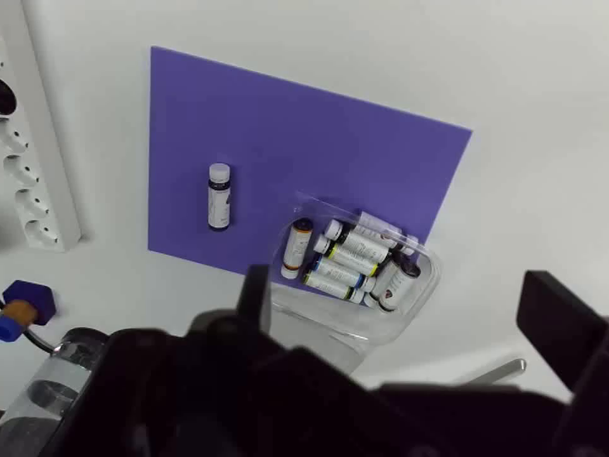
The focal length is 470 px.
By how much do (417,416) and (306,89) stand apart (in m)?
0.41

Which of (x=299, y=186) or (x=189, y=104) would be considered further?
(x=299, y=186)

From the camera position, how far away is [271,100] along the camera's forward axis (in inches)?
18.56

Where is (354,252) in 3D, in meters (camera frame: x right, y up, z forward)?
(0.057, -0.027, 0.531)

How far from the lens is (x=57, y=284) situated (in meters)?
0.67

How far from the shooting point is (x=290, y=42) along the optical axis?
0.44m

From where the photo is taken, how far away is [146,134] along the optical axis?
0.51 metres

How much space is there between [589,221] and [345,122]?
286 millimetres

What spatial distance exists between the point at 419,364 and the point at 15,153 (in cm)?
56.9

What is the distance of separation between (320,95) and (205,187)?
0.571ft

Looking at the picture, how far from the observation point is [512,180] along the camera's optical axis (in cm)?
48.5

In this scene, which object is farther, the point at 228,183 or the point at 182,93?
the point at 228,183

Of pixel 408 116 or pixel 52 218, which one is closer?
pixel 408 116

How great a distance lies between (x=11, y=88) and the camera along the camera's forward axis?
1.520ft

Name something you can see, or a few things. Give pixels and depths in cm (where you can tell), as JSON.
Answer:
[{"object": "clear tub", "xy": [391, 326]}, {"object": "purple mat", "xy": [295, 133], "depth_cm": 48.8}, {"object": "power strip", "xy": [32, 139], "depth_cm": 49.6}]

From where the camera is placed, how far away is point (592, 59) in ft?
1.35

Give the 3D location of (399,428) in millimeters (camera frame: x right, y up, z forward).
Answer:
(15, -32, 74)

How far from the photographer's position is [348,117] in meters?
0.47
